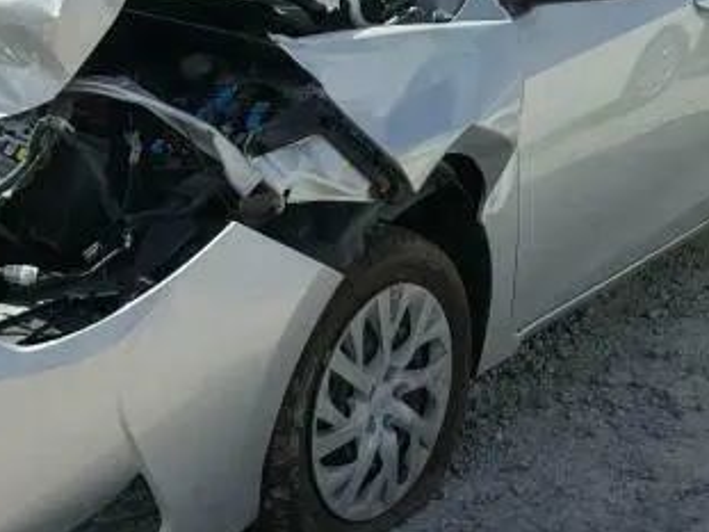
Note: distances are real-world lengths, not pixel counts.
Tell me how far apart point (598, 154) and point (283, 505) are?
1.36 metres

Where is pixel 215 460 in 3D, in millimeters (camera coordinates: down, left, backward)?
(392, 282, -2860)

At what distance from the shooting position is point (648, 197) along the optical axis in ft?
13.6

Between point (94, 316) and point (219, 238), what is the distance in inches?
11.6

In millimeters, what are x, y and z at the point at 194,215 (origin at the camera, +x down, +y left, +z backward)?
(-103, 328, -2890)

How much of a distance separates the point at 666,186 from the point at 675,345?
0.63 metres

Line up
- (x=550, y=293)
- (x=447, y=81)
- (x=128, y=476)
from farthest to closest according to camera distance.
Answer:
(x=550, y=293) > (x=447, y=81) > (x=128, y=476)

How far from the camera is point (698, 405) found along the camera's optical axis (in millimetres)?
4212

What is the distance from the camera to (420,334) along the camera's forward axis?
3.37m

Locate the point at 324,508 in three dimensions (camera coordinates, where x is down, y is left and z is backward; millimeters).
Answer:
(540, 68, -3191)

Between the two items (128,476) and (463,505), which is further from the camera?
(463,505)

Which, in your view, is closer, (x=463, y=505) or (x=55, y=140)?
(x=55, y=140)

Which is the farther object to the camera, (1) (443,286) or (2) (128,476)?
(1) (443,286)

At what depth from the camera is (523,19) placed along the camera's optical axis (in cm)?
351

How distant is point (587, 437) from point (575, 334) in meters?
0.71

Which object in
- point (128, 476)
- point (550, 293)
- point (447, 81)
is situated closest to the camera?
point (128, 476)

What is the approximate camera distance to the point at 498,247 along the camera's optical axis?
355 centimetres

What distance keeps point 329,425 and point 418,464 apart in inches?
16.1

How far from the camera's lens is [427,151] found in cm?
311

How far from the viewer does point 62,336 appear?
8.57ft

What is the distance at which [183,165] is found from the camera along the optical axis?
301 centimetres

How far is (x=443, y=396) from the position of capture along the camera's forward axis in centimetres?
350

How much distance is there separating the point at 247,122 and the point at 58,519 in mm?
937
